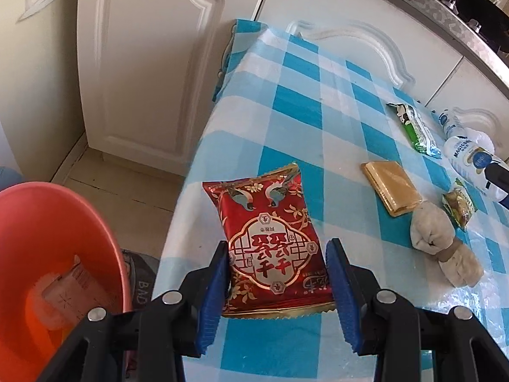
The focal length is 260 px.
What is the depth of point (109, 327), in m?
0.060
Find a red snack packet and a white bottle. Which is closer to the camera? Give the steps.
Red snack packet: at (279, 276), depth ≈ 10.3 cm
White bottle: at (469, 160), depth ≈ 22.1 cm
Compare the depths: 10.3 < 22.1
Answer: red snack packet
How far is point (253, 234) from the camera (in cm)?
11.4
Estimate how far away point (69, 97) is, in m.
0.567
